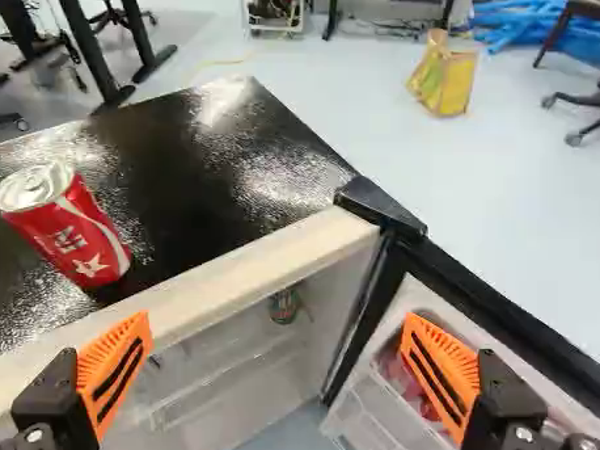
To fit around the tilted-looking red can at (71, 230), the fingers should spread 6.1 centimeters.
